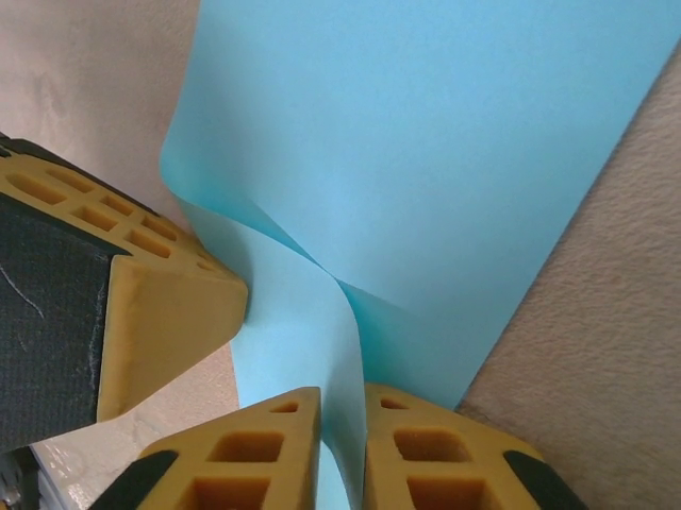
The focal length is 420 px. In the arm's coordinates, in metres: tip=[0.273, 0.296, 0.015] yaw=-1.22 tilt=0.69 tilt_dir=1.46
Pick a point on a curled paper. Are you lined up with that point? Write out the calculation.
Curled paper: at (426, 139)
Going straight down, the gripper lands at: (341, 403)
Error right in the picture ≈ 0.017 m
Error up in the picture ≈ 0.056 m
Picture right, in the arm's axes = (cos(yaw), sin(yaw)) = (cos(-1.22), sin(-1.22)) = (0.344, -0.939)
Picture up, in the arm's axes = (-sin(yaw), cos(yaw)) = (0.939, 0.344)
Move = error right * picture right + error up * picture up = 0.017 * (0.344, -0.939) + 0.056 * (0.939, 0.344) = (0.058, 0.003) m
New position = tip + move = (0.273, 0.296) + (0.058, 0.003) = (0.331, 0.299) m
Distance to move = sqrt(0.058^2 + 0.003^2) = 0.058 m
Lined up (within 0.02 m)? 0.058 >= 0.02, so no
